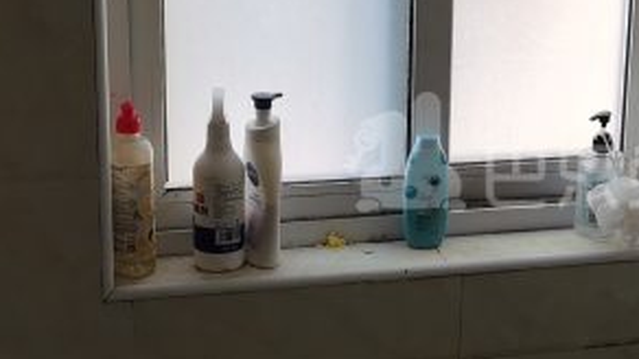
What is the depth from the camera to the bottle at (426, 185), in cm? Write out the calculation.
Edge pixels: (429, 134), (423, 250)
Real size across the line of sight: about 16.6 cm
Size in the image = sqrt((429 - 423)^2 + (250 - 134)^2) = 116 px
Focal length: about 1370 px
Depth = focal length * real size / size in the image = 1370 * 16.6 / 116 = 196.1 cm
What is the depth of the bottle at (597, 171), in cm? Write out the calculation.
Edge pixels: (609, 110), (580, 231)
Real size across the line of sight: about 18.6 cm
Size in the image = sqrt((609 - 580)^2 + (231 - 110)^2) = 124 px
Depth = focal length * real size / size in the image = 1370 * 18.6 / 124 = 205.5 cm
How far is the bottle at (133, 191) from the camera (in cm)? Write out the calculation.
Edge pixels: (129, 100), (135, 282)
Real size across the line of sight: about 23.6 cm
Size in the image = sqrt((135 - 129)^2 + (282 - 100)^2) = 182 px
Depth = focal length * real size / size in the image = 1370 * 23.6 / 182 = 177.6 cm
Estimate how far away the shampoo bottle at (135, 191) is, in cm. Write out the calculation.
Edge pixels: (131, 100), (134, 282)
Real size across the line of sight: about 23.6 cm
Size in the image = sqrt((134 - 131)^2 + (282 - 100)^2) = 182 px
Depth = focal length * real size / size in the image = 1370 * 23.6 / 182 = 177.6 cm
